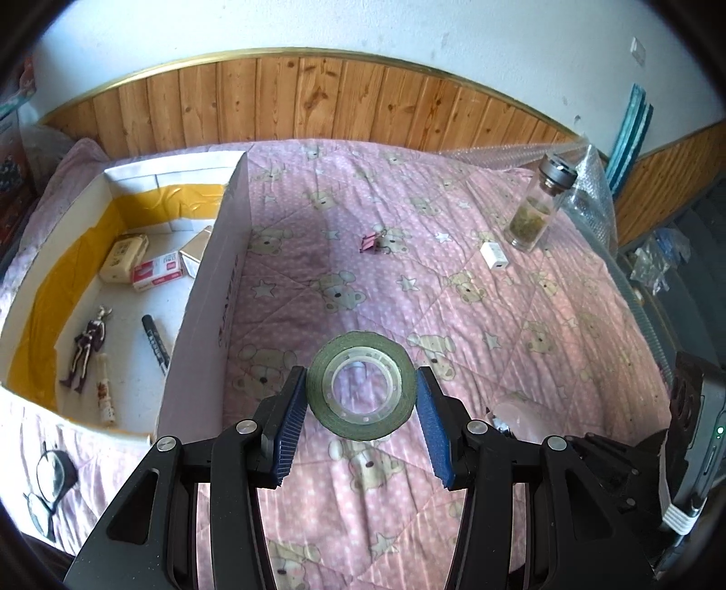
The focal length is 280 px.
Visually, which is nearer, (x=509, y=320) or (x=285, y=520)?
(x=285, y=520)

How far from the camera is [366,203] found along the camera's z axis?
44.0 cm

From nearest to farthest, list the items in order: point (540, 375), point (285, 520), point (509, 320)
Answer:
point (285, 520), point (540, 375), point (509, 320)

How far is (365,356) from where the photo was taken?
0.121m

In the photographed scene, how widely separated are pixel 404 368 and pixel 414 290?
0.766 ft

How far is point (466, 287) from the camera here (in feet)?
1.193

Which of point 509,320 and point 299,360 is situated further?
point 509,320

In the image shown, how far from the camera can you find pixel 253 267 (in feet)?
1.068

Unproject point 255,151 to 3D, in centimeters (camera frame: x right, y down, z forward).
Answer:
(-22.1, -32.0, 50.8)

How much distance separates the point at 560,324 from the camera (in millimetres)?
353

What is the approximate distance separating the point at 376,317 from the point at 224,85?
58.5 centimetres

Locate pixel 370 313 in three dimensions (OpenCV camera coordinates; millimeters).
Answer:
(13, 14, 312)

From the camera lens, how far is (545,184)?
360 millimetres

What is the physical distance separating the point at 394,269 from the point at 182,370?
0.921 ft

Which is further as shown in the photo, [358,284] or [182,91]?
[182,91]

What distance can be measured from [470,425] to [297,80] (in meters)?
0.655

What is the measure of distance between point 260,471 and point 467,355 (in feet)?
0.919

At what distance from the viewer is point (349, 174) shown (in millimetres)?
493

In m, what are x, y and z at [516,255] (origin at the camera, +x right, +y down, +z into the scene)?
(0.277, -0.081, 0.436)

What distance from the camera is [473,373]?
0.286 meters

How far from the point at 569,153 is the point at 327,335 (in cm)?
90.2

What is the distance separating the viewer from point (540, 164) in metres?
0.352

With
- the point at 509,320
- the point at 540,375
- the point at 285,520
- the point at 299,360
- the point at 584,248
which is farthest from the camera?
the point at 584,248
